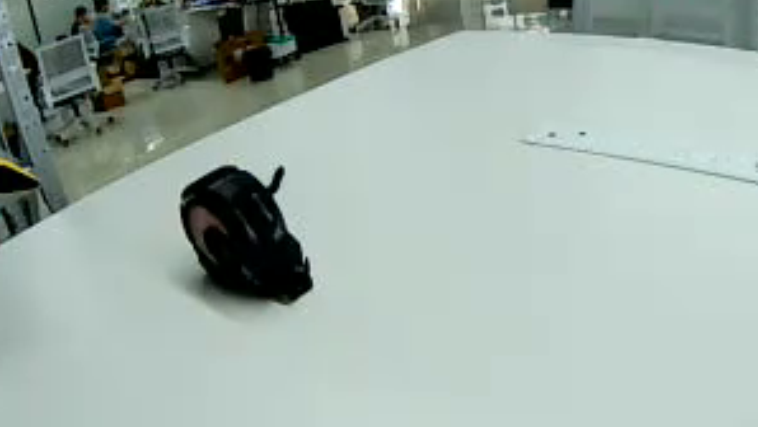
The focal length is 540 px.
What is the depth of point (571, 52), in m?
0.88
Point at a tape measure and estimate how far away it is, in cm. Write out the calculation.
Position in the image: (242, 232)
Edge pixels: (223, 166), (260, 298)
Size in pixels = √((260 − 223)² + (298 − 166)²) = 137 px
Real size ≈ 9.7 cm
Distance from the camera = focal length × real size / size in pixels = 540 × 9.7 / 137 = 38.2 cm
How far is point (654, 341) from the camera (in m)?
0.26
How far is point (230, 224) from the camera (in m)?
0.36
